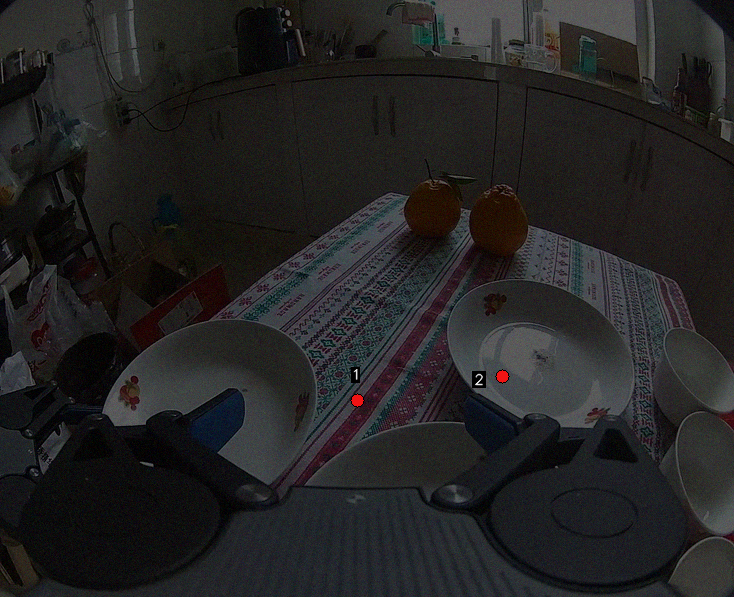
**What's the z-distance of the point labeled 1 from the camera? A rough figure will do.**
266 mm.

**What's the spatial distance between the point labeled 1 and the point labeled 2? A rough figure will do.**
126 mm.

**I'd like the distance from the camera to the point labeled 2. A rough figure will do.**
274 mm.

